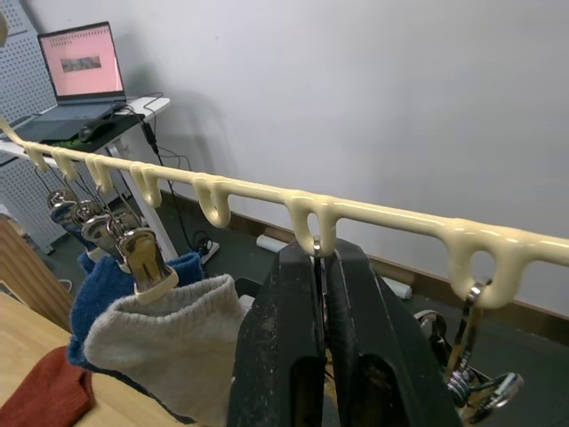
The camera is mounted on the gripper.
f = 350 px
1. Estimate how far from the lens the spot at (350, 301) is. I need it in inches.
approximately 2.7 inches
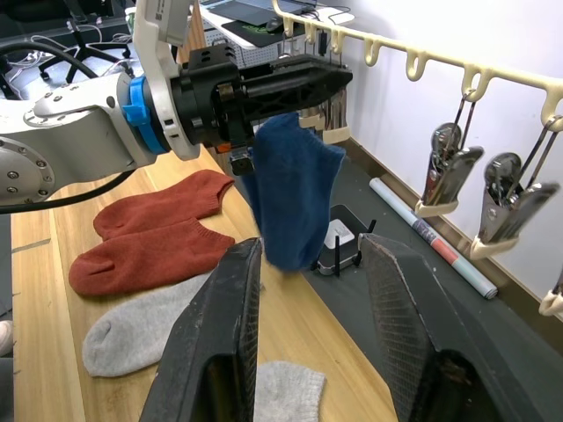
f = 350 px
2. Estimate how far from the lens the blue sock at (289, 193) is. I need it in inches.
approximately 12.8 inches
